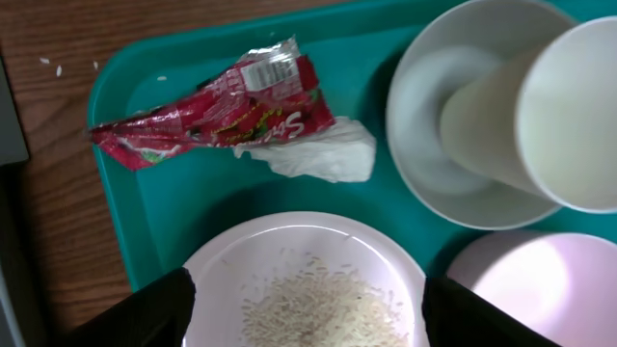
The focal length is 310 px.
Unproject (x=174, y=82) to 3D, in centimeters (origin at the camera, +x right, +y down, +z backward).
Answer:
(-8.5, -5.8, -19.6)

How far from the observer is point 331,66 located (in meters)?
0.203

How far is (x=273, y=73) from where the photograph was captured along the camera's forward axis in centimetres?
18.6

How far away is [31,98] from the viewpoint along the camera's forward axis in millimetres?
196

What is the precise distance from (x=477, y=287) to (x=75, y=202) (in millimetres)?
258

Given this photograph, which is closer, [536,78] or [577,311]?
[536,78]

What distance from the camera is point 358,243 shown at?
0.660 feet

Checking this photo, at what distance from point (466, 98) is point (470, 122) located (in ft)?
0.056

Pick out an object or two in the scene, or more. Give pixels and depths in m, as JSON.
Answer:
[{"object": "white tissue", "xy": [323, 153], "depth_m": 0.172}, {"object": "red wrapper", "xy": [222, 110], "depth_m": 0.181}]

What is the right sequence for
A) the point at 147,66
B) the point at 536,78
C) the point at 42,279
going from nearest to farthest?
the point at 536,78
the point at 147,66
the point at 42,279

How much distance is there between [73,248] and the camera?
208 mm

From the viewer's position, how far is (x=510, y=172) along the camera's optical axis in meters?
0.133

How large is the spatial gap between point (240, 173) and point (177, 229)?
0.056 m

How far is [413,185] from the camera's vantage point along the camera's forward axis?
0.175 m

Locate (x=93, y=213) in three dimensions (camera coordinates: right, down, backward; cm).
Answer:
(-14.4, 2.6, -20.6)

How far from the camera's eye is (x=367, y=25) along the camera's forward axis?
19.7 cm

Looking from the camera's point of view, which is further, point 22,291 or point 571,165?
point 22,291

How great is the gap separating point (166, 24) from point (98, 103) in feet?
0.210
